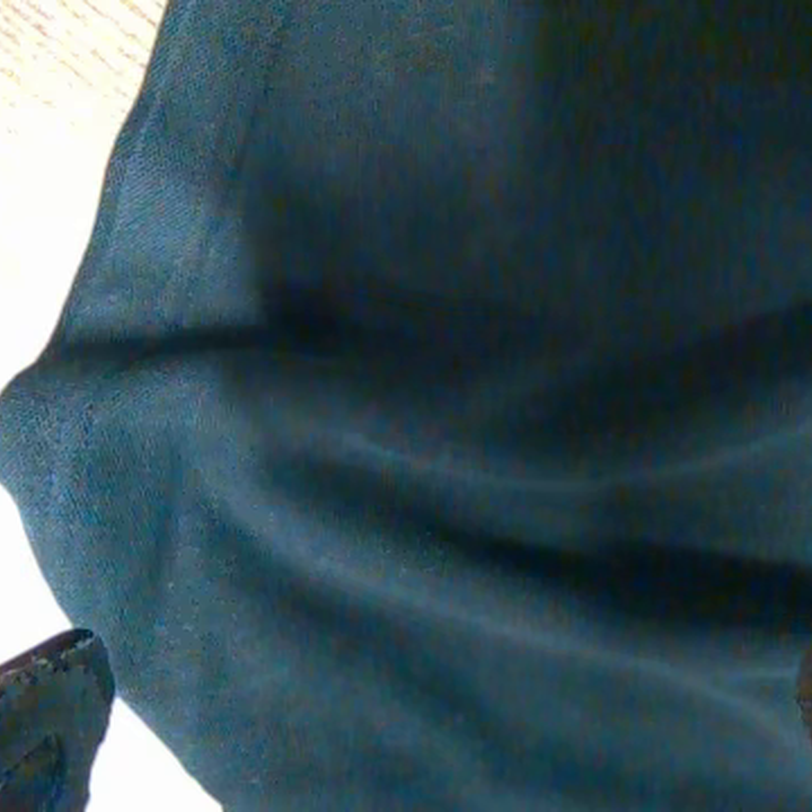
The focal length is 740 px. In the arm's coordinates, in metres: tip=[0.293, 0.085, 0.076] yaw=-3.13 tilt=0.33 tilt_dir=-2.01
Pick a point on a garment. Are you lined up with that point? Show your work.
Garment: at (605, 359)
Going straight down, the gripper lands at: (401, 486)
Error right in the picture ≈ 0.050 m
Error up in the picture ≈ 0.031 m
Picture right, in the arm's axes = (cos(yaw), sin(yaw)) = (cos(-3.13), sin(-3.13)) = (-1.000, -0.012)
Picture up, in the arm's axes = (-sin(yaw), cos(yaw)) = (0.012, -1.000)
Move = error right × picture right + error up × picture up = 0.050 × (-1.000, -0.012) + 0.031 × (0.012, -1.000) = (-0.050, -0.032) m
Target = tip + move = (0.293, 0.085) + (-0.050, -0.032) = (0.243, 0.053) m
Distance to move = √((-0.050)² + (-0.032)²) = 0.059 m
Lined up (within 0.02 m)? 0.059 ≥ 0.02, so no
